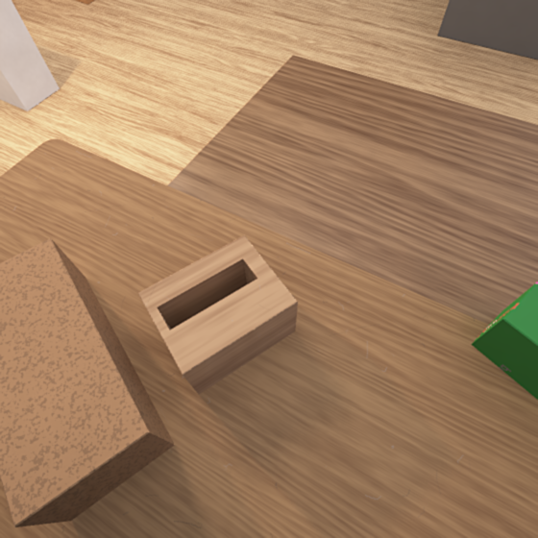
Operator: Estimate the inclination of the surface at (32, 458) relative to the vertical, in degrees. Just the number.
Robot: 90
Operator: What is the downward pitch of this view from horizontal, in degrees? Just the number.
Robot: 58
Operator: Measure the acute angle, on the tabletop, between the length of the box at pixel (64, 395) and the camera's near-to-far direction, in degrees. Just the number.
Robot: 33
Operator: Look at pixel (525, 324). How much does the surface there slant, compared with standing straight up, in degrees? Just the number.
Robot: 90
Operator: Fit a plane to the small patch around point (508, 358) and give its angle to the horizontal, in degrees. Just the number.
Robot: 90
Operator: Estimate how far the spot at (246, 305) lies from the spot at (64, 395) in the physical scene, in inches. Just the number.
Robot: 5
